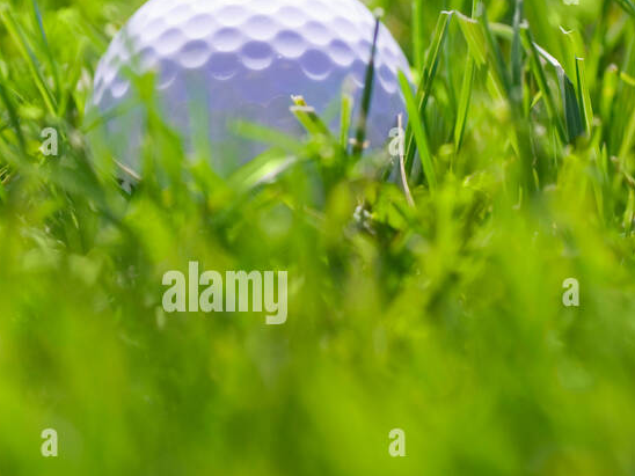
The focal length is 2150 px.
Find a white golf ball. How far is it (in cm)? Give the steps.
Position in the image: (248, 59)
Opposite edges: (97, 70), (400, 53)
Size in the image = sqrt((400 - 97)^2 + (70 - 53)^2) = 303 px
Actual size: about 4.2 cm
Depth = focal length * actual size / size in the image = 2150 * 4.2 / 303 = 29.8 cm
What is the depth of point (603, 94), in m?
0.294
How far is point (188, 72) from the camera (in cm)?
29.5
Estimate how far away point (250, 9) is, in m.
0.303
